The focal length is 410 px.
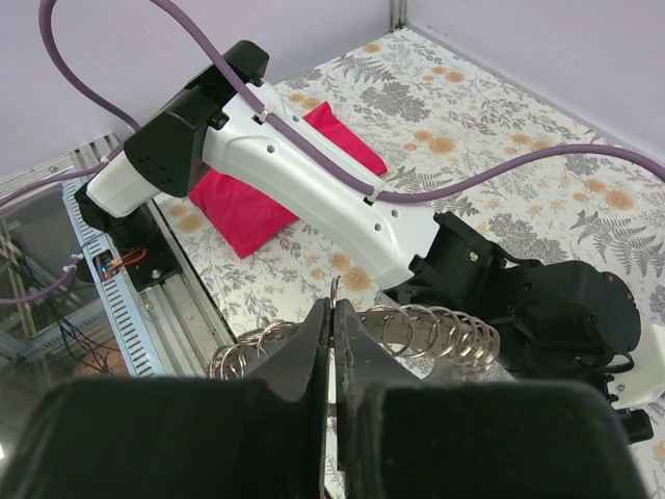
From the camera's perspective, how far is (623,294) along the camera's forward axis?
0.269 metres

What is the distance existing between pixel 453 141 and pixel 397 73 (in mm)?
244

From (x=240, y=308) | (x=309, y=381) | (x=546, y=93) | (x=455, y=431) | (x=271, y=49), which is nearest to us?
(x=455, y=431)

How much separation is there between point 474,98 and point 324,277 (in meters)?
0.495

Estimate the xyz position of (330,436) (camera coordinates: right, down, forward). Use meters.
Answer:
(-0.001, 0.037, 0.083)

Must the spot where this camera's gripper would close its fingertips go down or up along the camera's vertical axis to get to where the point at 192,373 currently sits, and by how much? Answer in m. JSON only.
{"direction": "down", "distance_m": 0.132}

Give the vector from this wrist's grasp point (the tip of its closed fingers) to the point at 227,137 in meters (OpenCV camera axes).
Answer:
(-0.072, -0.096, 0.120)

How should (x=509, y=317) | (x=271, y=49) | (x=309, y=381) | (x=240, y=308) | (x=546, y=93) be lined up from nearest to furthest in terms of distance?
(x=309, y=381), (x=509, y=317), (x=240, y=308), (x=546, y=93), (x=271, y=49)

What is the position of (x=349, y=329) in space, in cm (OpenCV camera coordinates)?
(0.4, 2.0, 10.9)

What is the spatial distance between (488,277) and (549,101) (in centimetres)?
62.8

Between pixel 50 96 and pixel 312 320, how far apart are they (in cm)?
83.2

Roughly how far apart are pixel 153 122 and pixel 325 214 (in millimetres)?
132

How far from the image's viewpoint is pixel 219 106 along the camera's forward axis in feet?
0.892

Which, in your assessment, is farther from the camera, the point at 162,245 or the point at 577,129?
the point at 577,129

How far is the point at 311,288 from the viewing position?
1.872 feet

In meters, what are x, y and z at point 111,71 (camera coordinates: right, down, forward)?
(-0.413, -0.337, 0.740)

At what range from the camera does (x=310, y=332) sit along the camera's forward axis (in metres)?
0.106

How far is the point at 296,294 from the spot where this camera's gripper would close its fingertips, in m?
0.423

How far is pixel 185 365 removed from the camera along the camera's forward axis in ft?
1.699

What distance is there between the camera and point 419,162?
2.301ft

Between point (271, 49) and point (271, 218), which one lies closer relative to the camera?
point (271, 218)

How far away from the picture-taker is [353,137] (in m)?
0.722

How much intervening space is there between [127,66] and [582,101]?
84.7 cm

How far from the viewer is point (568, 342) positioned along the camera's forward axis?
0.277 m

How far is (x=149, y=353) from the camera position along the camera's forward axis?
0.531m

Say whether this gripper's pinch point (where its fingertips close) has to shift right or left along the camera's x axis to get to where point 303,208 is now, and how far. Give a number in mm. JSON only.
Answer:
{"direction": "left", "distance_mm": 23}

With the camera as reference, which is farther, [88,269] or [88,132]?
[88,132]
